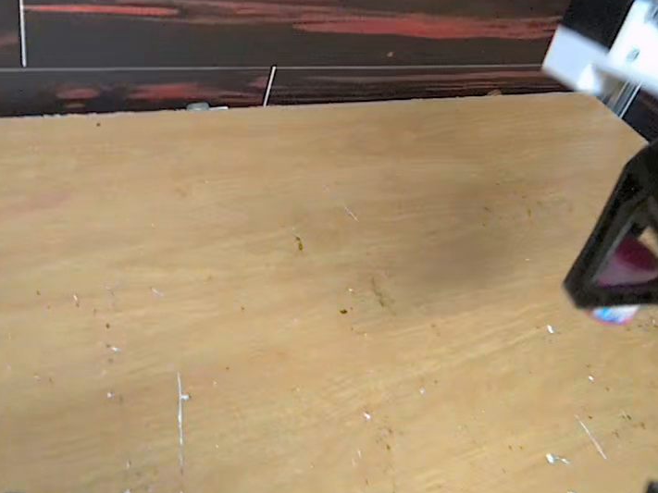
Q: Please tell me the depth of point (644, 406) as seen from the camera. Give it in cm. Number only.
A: 47.6
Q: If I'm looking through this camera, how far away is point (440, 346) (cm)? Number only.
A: 46.2
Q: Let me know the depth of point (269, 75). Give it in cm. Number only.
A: 60.1
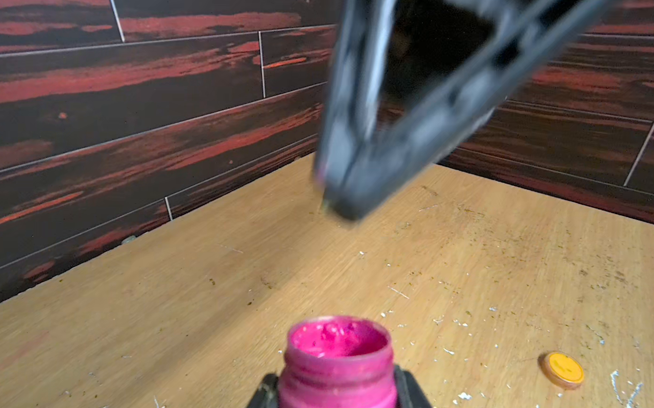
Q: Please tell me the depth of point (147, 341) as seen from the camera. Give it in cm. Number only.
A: 34.9
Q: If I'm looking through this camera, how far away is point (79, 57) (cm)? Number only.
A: 38.5
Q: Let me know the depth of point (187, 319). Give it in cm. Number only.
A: 37.2
